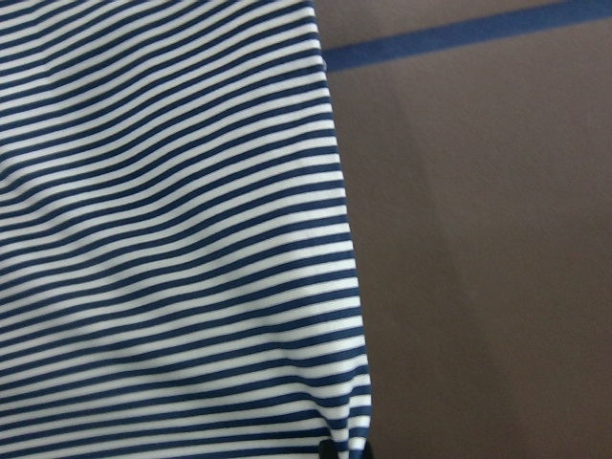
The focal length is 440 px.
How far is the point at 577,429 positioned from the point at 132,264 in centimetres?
20.2

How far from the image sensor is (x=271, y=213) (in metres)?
0.180

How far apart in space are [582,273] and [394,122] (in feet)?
0.331

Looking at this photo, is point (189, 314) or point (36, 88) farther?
point (36, 88)

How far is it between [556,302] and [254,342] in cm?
12.7

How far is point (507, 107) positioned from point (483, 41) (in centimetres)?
3.1

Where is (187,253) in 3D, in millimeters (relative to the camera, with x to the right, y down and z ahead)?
(-51, 11, 190)

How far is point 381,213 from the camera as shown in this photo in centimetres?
19.3

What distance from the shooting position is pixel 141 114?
202 mm

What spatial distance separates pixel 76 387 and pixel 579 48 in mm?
257

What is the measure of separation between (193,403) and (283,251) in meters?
0.073

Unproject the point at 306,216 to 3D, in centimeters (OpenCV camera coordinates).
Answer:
(0.0, -0.5, 17.8)

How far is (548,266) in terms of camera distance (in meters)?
0.186

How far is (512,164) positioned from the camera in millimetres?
188

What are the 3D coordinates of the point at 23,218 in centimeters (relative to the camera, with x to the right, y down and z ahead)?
(-12.9, -0.4, 20.1)

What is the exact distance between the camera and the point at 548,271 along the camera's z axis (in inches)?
7.33

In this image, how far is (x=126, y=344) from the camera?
186 mm

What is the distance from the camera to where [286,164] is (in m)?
0.183

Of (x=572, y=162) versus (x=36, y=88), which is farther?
(x=36, y=88)

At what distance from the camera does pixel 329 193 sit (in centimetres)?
18.1

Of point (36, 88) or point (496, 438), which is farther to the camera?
point (36, 88)
